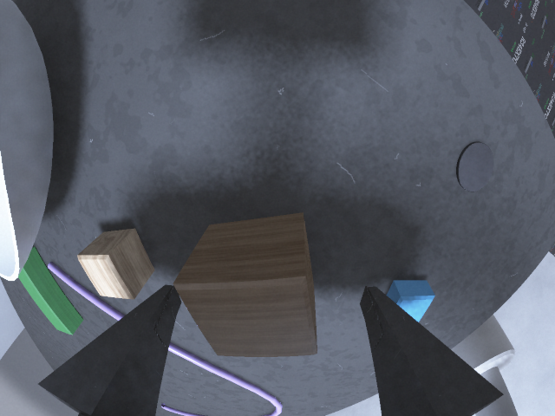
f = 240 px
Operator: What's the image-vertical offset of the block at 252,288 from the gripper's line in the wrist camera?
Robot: Up: 0.031 meters.
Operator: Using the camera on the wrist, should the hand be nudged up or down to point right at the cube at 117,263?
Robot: Up.
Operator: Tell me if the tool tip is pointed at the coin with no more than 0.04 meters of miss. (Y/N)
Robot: N.
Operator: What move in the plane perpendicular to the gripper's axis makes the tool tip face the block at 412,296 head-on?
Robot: Right: 0.068 meters / down: 0.003 meters.
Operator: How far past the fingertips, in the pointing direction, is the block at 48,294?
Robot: 0.014 meters.
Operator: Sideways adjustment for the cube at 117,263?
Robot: Left: 0.068 meters.
